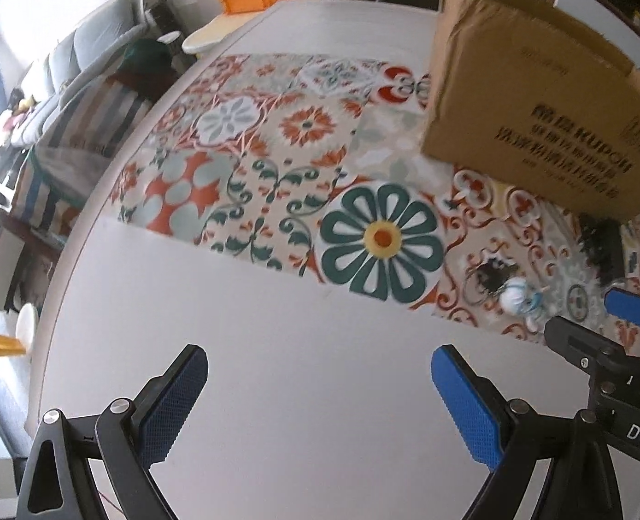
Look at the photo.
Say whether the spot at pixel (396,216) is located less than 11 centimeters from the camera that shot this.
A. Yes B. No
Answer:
B
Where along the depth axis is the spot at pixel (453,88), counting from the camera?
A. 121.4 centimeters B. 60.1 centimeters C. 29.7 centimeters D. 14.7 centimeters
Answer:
D
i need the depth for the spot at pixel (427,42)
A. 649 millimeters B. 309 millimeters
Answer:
B
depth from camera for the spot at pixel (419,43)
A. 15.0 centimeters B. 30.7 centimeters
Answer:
B
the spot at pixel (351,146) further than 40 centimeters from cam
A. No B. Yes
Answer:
A
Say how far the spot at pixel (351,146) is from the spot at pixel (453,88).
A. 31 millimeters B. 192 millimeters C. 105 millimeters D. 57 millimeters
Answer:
C
